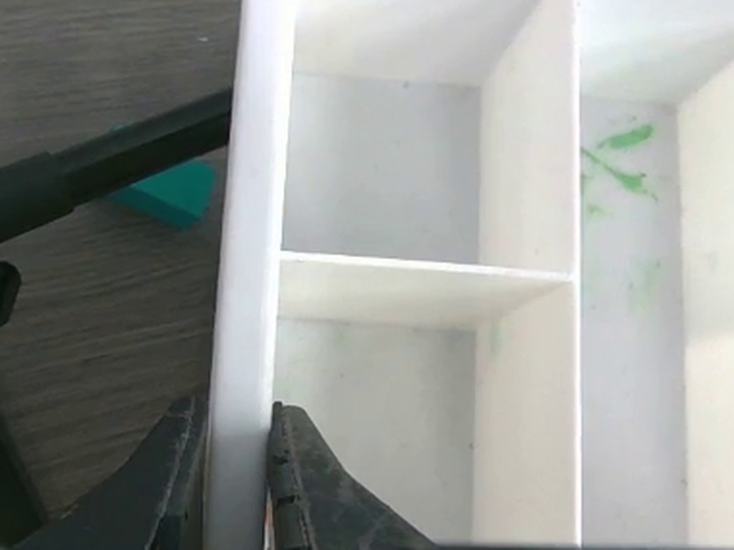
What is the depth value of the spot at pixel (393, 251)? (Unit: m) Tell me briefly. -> The spot at pixel (393, 251) appears at a camera distance of 0.19 metres.
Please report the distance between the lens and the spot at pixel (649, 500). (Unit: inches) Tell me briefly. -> From the lens, the spot at pixel (649, 500) is about 8 inches away.
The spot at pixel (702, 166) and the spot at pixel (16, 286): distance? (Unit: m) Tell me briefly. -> Going straight from the spot at pixel (702, 166) to the spot at pixel (16, 286) covers 0.22 metres.
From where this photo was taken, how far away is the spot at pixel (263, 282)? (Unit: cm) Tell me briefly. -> The camera sees the spot at pixel (263, 282) at a depth of 13 centimetres.
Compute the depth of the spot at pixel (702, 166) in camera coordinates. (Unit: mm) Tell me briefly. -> In camera coordinates, the spot at pixel (702, 166) has a depth of 214 millimetres.
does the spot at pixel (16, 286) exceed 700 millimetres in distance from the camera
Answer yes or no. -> No
